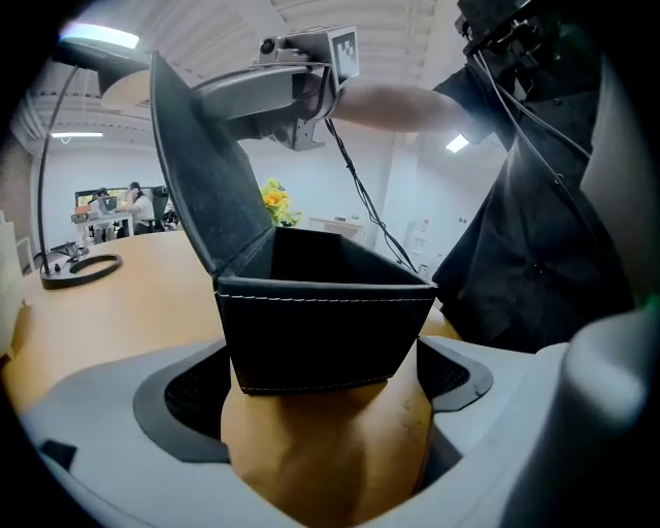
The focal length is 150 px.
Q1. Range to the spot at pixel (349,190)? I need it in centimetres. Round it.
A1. Approximately 331cm.

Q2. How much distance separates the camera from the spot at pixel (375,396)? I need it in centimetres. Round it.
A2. That's 10cm.

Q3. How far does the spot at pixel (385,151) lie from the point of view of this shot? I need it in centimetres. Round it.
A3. The camera is 289cm from the spot at pixel (385,151).

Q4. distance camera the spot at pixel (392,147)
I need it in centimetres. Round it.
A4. It's 284cm away.

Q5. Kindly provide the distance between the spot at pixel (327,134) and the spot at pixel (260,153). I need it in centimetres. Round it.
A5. About 182cm, straight-line.

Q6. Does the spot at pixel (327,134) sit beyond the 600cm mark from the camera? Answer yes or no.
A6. no

